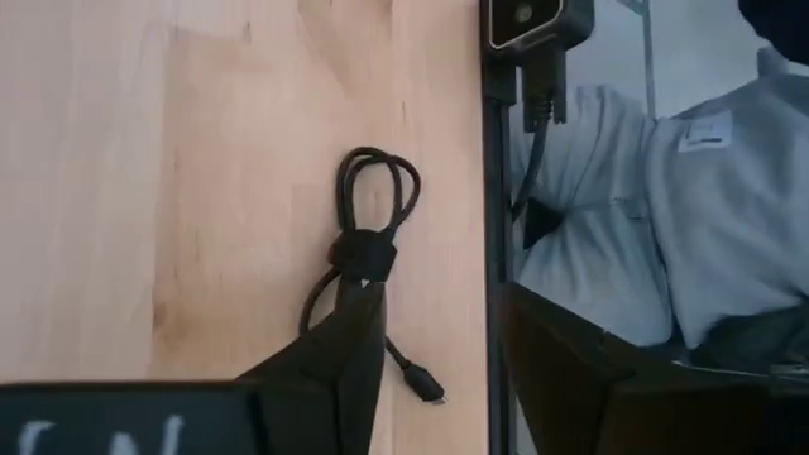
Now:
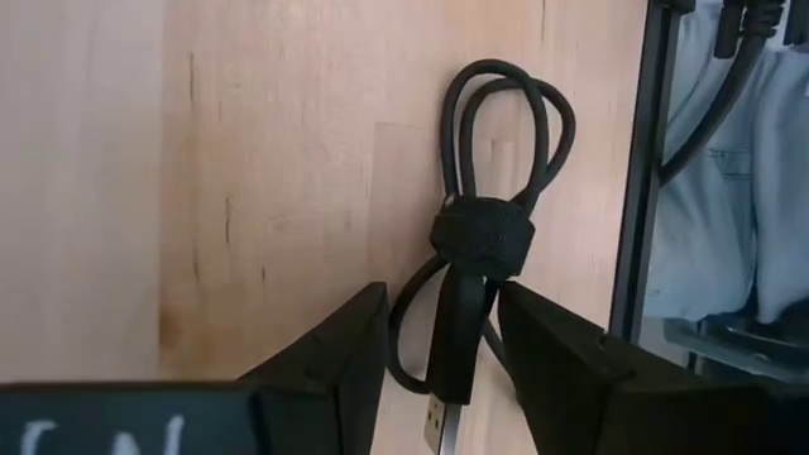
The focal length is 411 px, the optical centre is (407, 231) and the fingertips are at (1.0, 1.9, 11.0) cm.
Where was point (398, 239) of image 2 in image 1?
[309, 258]
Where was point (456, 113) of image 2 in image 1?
[345, 177]
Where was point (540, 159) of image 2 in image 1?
[397, 207]
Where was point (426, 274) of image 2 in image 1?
[328, 280]
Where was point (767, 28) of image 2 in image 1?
[546, 114]
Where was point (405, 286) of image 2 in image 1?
[315, 287]
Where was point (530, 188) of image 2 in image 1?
[391, 225]
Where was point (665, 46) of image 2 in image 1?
[500, 126]
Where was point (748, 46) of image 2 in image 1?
[539, 125]
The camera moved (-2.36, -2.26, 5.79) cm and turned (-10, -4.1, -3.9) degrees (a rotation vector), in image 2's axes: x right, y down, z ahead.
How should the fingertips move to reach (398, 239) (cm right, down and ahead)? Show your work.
Same point in image 1: (309, 258)
Lens distortion: small
Corrected for the turn = (309, 258) rotated by (10, 4.1, 3.9) degrees = (340, 181)
Parallax in x = 340 - 398 = -58 px
Pixels from centre = 340 - 407 = -67 px
Depth = (focal length * move right - pixels from centre * move ahead) / parallax = (411 * (-2.36) - (-67) * 5.79) / (-58) = (-969.96 - (-387.93)) / (-58) = -582.03 / (-58) = 10.0 cm
Right of the camera = (x - centre x) * depth / focal length = (398 - 407) * 10.0 / 411 = -0.2 cm
Down from the camera = (y - centre y) * depth / focal length = (239 - 231) * 10.0 / 411 = 0.2 cm
From the fingertips = (right, down, depth) - fingertips = (-0.2, 0.2, 10.0) - (1.0, 1.9, 11.0) = (-1.2, -1.7, -1.0) cm
Between the fingers? no
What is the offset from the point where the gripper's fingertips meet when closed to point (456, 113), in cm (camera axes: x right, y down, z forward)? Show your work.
Same point in image 1: (345, 177)
Lens distortion: small
Corrected for the turn = (345, 177) rotated by (10, 4.1, 3.9) degrees = (379, 99)
Parallax in x = 379 - 456 = -77 px
Pixels from centre = 379 - 407 = -28 px
Depth = (focal length * move right - pixels from centre * move ahead) / parallax = (411 * (-2.36) - (-28) * 5.79) / (-77) = (-969.96 - (-162.12)) / (-77) = -807.84 / (-77) = 10.5 cm
Right of the camera = (x - centre x) * depth / focal length = (456 - 407) * 10.5 / 411 = 1.3 cm
Down from the camera = (y - centre y) * depth / focal length = (113 - 231) * 10.5 / 411 = -3.0 cm
From the fingertips = (right, down, depth) - fingertips = (1.3, -3.0, 10.5) - (1.0, 1.9, 11.0) = (0.3, -4.9, -0.5) cm
Between the fingers? no
